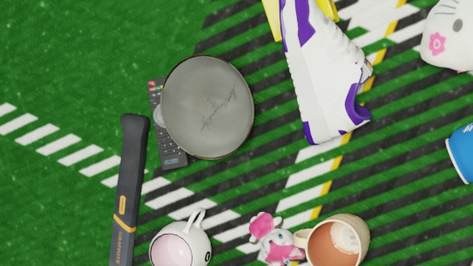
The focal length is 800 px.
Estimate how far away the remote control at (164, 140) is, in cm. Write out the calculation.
Edge pixels: (159, 78), (175, 168)
Physical size parallel to the image plane ≈ 14.1 cm
Size in the image = √((175 - 159)² + (168 - 78)²) = 91 px
Distance = focal length × physical size / size in the image = 800 × 14.1 / 91 = 124.0 cm
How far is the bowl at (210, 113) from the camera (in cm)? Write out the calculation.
Edge pixels: (204, 55), (204, 159)
Physical size parallel to the image plane ≈ 15.4 cm
Size in the image = 159 - 55 = 104 px
Distance = focal length × physical size / size in the image = 800 × 15.4 / 104 = 118.5 cm
